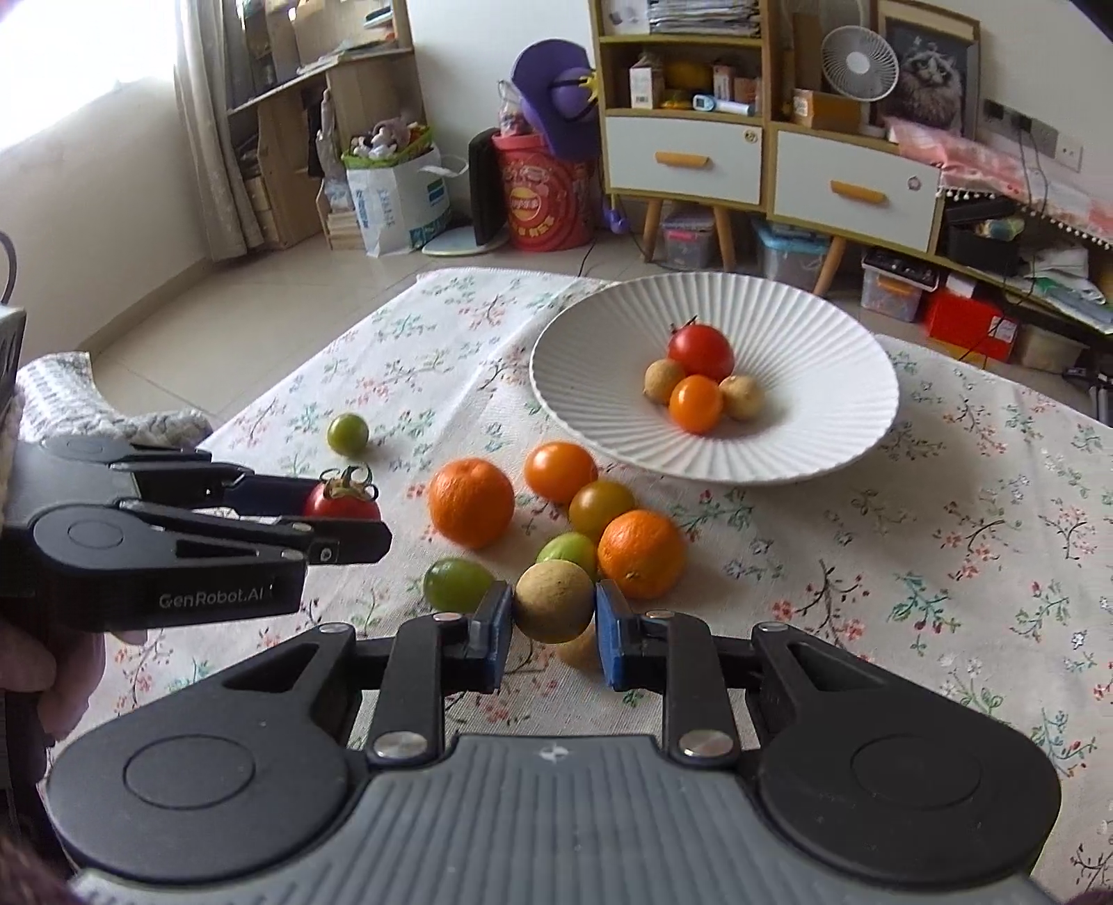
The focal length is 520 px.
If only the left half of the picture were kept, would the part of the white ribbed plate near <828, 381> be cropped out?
yes

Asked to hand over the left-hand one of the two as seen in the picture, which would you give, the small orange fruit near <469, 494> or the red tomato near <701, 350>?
the small orange fruit

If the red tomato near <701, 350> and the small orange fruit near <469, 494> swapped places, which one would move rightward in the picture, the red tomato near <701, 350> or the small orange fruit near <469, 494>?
the small orange fruit

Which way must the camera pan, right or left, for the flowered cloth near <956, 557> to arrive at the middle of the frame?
right

